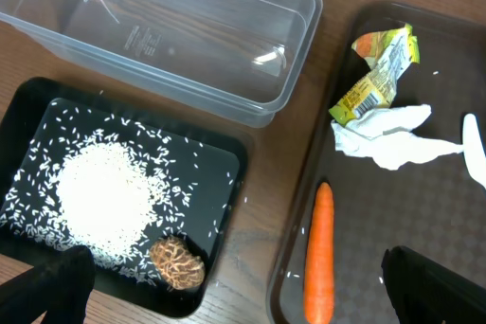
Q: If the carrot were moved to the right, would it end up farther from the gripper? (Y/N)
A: Y
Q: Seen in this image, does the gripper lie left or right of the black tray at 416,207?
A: left
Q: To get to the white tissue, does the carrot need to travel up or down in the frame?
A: up
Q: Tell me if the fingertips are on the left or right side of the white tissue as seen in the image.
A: left
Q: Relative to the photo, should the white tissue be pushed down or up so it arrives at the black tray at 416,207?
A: down
